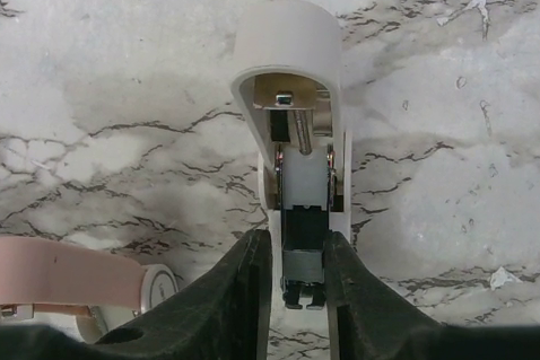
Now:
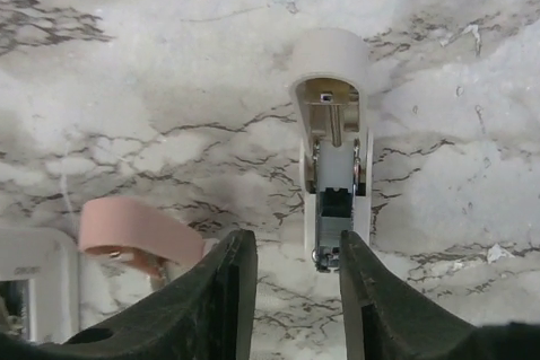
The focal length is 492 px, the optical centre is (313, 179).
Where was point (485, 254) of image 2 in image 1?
[487, 279]
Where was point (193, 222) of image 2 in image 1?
[134, 243]
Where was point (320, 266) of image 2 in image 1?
[288, 298]
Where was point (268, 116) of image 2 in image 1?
[221, 113]
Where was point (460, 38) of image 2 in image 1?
[463, 15]
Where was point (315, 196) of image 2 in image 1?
[280, 214]
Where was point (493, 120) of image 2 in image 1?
[501, 118]
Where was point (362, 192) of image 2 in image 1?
[338, 207]
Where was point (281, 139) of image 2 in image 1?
[239, 141]
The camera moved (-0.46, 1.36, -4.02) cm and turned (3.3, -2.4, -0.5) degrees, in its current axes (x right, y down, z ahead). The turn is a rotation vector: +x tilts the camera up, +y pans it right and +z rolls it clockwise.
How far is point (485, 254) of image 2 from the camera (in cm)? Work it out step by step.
Match in image 1: (487, 279)
Lens distortion: small
Without the rotation = (487, 279) rotated by (-3.3, 2.4, 0.5) degrees = (512, 312)
Shift in y = 312 - 254 = 58 px
Pixels from centre = 312 - 179 = 133 px
Depth = (focal length * move down - pixels from centre * move ahead) / shift = (492 * 1.36 - 133 * (-4.02)) / 58 = (669.12 - (-534.66)) / 58 = 1203.78 / 58 = 20.8 cm
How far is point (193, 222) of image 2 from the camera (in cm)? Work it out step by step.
Match in image 1: (134, 243)
Lens distortion: small
Without the rotation = (134, 243) rotated by (-3.3, 2.4, 0.5) degrees = (155, 269)
Shift in y = 269 - 222 = 47 px
Pixels from centre = 269 - 179 = 90 px
Depth = (focal length * move down - pixels from centre * move ahead) / shift = (492 * 1.36 - 90 * (-4.02)) / 47 = (669.12 - (-361.8)) / 47 = 1030.92 / 47 = 21.9 cm
